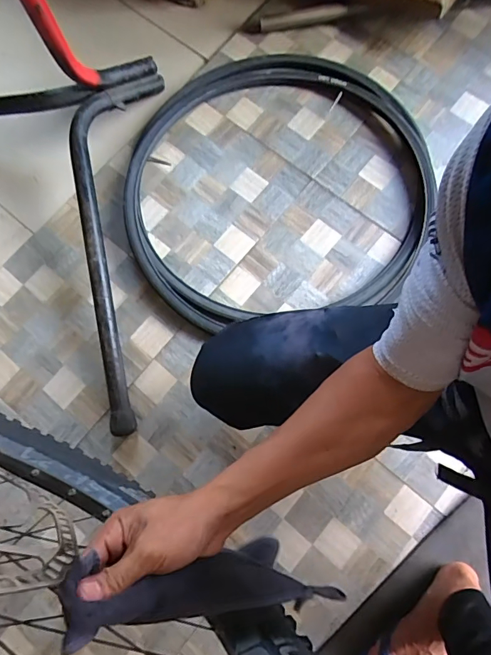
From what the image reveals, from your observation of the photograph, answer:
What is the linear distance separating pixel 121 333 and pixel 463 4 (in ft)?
3.58

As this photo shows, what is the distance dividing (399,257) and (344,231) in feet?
0.43

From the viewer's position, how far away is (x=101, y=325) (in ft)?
2.76

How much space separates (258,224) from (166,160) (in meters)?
0.27

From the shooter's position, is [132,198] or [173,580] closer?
[173,580]

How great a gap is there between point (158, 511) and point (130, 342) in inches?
22.65

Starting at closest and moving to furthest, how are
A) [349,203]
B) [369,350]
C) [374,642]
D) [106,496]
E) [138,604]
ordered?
[138,604] < [369,350] < [106,496] < [374,642] < [349,203]

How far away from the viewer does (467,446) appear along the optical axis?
50.7 cm

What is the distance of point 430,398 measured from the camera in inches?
16.88

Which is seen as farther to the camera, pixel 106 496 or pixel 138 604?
pixel 106 496

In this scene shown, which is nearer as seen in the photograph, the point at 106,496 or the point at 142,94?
the point at 106,496

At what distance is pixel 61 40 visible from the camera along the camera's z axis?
772mm

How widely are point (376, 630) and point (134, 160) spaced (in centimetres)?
103.5

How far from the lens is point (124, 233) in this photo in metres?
0.94

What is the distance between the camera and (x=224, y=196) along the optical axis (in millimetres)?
958

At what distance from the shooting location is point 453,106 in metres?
0.95

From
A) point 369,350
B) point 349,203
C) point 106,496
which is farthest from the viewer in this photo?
point 349,203

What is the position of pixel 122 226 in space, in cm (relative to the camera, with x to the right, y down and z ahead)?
(-27.3, -22.3, 94.5)

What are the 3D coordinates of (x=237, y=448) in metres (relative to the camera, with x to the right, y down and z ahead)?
(-0.015, 0.238, 0.837)

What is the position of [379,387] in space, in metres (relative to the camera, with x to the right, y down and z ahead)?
(0.132, 0.059, 0.420)

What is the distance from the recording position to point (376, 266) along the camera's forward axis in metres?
0.89

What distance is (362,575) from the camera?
2.528 feet

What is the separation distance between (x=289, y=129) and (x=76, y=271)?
578 mm
